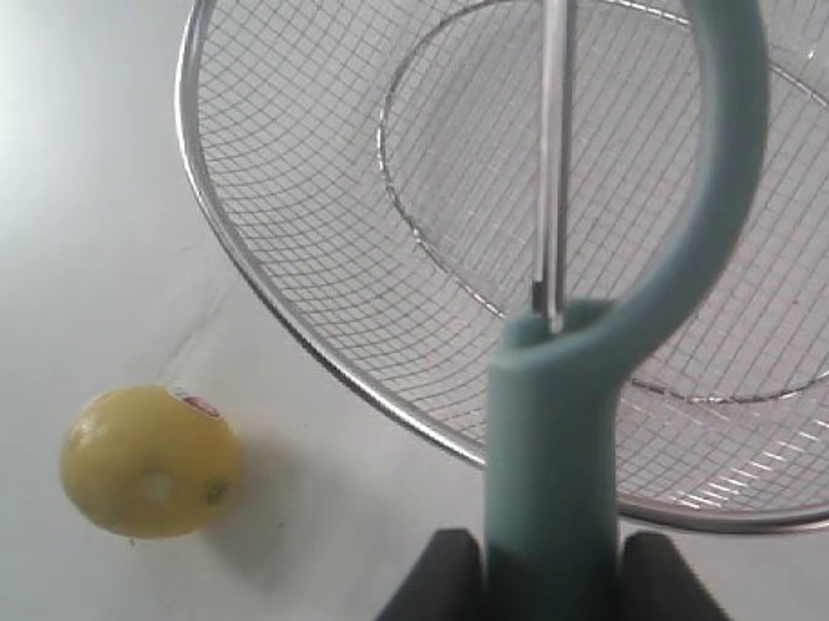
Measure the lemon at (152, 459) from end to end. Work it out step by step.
Physical size: about 5.3 cm
Endpoints: (127, 536), (174, 393)
Apparent size = sqrt((174 - 127)^2 + (536 - 393)^2) = 151 px
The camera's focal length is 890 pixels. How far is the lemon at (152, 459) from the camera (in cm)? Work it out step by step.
Depth = focal length * physical size / apparent size = 890 * 5.3 / 151 = 31.2 cm
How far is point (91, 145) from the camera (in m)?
0.408
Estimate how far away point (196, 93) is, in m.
0.313
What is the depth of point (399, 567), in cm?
32.3
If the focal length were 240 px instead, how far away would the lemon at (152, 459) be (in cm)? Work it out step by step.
Depth = focal length * physical size / apparent size = 240 * 5.3 / 151 = 8.4 cm
